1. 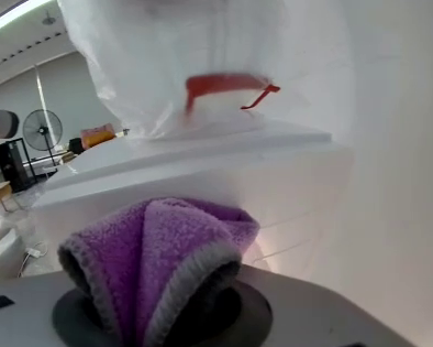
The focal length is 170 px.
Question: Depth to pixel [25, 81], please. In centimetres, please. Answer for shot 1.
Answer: 173 cm

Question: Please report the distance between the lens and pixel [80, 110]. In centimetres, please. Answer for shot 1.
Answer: 252 cm

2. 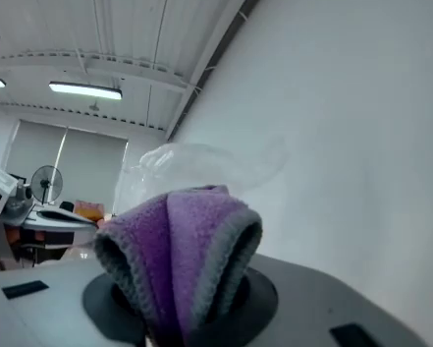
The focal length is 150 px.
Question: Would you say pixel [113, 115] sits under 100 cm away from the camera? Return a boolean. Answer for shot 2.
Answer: false

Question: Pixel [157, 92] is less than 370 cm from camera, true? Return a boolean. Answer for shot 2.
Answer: true

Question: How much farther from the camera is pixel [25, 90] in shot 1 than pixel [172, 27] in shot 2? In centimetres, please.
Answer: 64 cm

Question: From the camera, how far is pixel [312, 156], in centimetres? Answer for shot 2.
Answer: 48 cm

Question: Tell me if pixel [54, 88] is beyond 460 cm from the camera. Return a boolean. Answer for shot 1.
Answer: false

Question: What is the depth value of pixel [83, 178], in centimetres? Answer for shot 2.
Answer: 263 cm

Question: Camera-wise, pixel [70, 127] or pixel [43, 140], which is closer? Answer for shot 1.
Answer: pixel [43, 140]

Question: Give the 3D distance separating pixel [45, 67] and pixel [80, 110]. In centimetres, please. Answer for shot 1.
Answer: 132 cm

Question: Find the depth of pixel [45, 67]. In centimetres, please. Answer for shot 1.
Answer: 187 cm

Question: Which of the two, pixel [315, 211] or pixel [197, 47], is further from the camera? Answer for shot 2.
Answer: pixel [197, 47]

